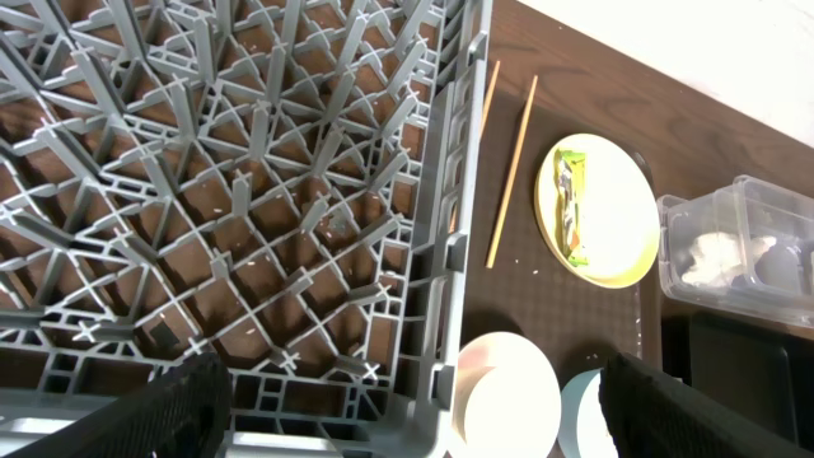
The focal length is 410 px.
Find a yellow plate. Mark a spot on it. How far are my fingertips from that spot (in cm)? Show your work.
Where the fingertips would meet: at (405, 375), depth ≈ 9.5 cm
Yellow plate: at (620, 228), depth ≈ 50.1 cm
Forward = object depth − fingertip depth = 50.1 − 9.5 = 40.6 cm
Right of the fingertips ≈ 25.7 cm
Down from the fingertips ≈ -3.5 cm
Straight-line distance = √(forward² + right² + down²) = √(40.6² + 25.7² + (-3.5)²) = 48.2 cm
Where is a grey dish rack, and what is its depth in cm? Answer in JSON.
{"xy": [238, 135], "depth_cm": 35.0}
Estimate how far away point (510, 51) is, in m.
0.513
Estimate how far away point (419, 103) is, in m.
0.419
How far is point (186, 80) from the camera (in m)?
0.266
